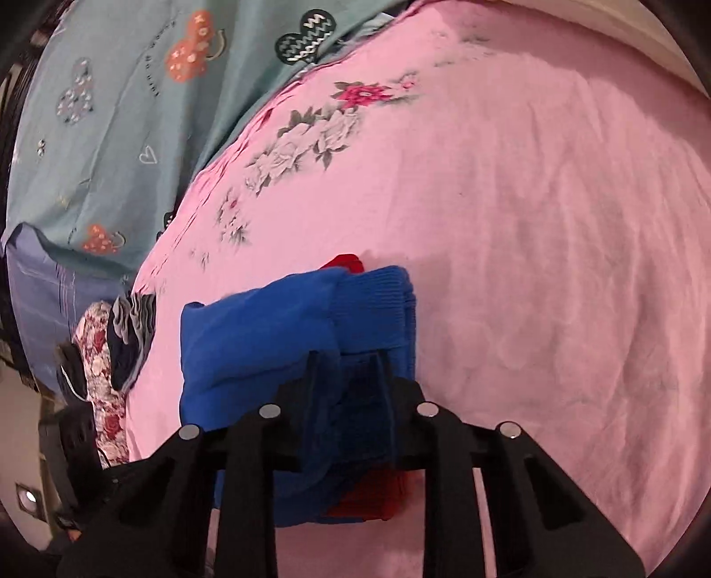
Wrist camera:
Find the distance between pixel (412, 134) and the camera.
Roughly 21.6 centimetres

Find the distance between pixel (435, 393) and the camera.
Roughly 12.6 centimetres

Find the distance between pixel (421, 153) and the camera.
Roughly 20.0 centimetres

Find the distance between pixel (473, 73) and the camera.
Roughly 20.8 centimetres

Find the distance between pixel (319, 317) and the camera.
Roughly 12.9 centimetres

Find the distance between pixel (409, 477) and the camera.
Roughly 11.3 centimetres

